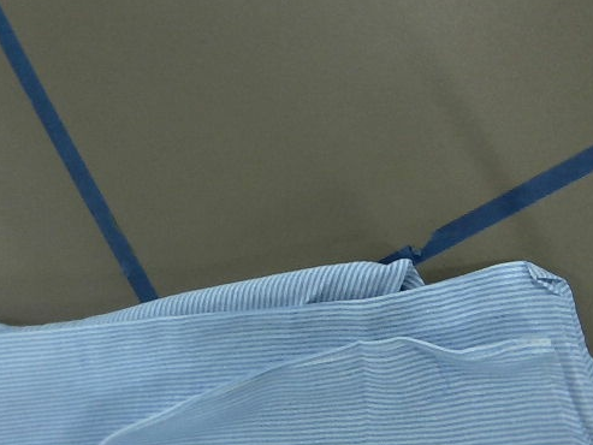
camera to the surface at (x=45, y=110) distance pls Answer: 29.0 cm
How far does the camera sit from the surface at (x=166, y=253)? Answer: 28.0 cm
In terms of distance to the camera, which is greater: the surface at (x=576, y=378) or the surface at (x=208, y=348)? Answer: the surface at (x=208, y=348)
Ranking the surface at (x=251, y=27) and the surface at (x=567, y=411) by distance from the camera, which comes out farther? Answer: the surface at (x=251, y=27)
